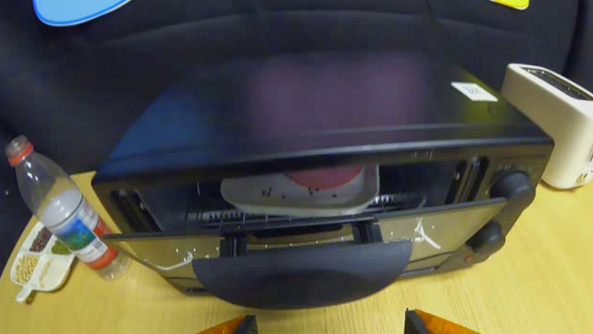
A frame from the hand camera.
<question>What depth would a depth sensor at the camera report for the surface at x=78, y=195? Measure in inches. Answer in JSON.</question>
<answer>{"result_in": 10.6}</answer>
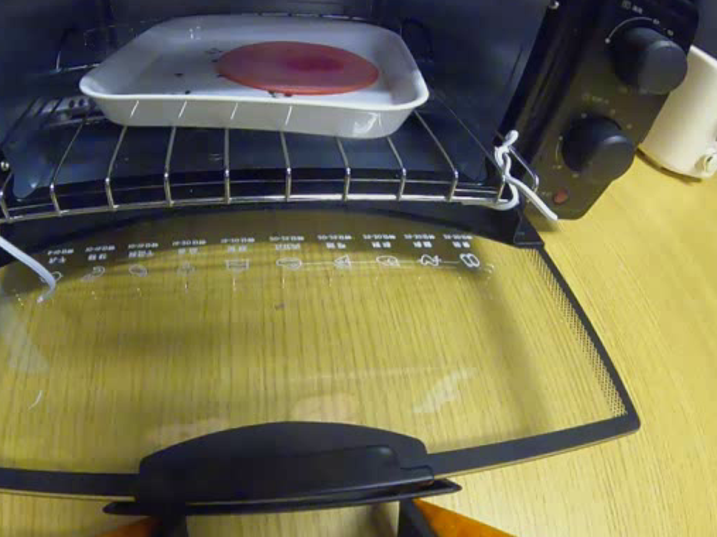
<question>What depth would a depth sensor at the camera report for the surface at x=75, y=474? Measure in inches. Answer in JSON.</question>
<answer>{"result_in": 5.0}</answer>
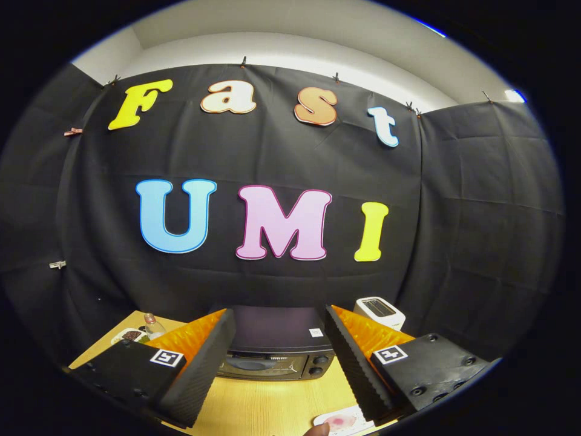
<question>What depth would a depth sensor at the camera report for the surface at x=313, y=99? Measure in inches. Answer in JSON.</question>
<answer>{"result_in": 30.1}</answer>
